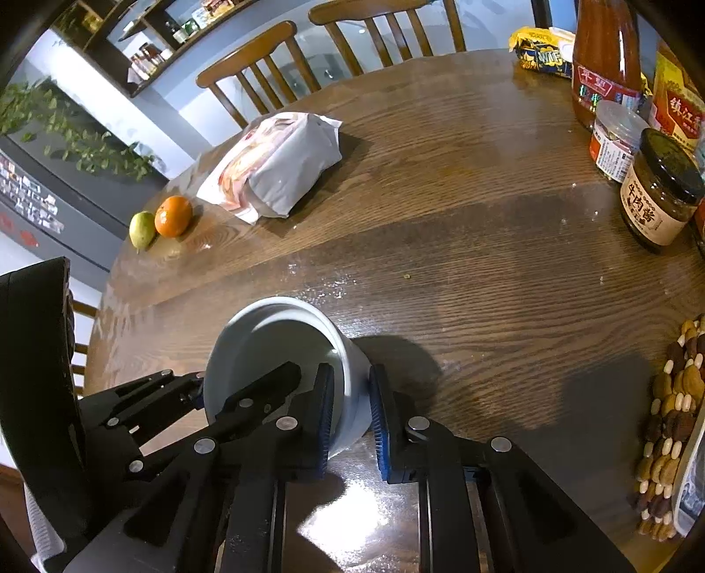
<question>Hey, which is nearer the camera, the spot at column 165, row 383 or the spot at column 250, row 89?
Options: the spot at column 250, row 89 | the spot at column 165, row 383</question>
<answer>the spot at column 165, row 383</answer>
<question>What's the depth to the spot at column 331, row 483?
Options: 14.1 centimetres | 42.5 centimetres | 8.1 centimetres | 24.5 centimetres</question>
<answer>14.1 centimetres</answer>
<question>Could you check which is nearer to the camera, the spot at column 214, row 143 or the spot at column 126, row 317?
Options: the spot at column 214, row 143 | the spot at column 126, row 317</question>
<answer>the spot at column 126, row 317</answer>
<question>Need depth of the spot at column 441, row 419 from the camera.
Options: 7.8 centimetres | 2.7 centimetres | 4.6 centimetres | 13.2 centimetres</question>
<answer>13.2 centimetres</answer>
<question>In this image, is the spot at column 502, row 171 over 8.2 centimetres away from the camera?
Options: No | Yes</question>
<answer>Yes</answer>
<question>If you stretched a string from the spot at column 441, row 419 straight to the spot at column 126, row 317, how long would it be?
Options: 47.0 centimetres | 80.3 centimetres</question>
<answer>47.0 centimetres</answer>
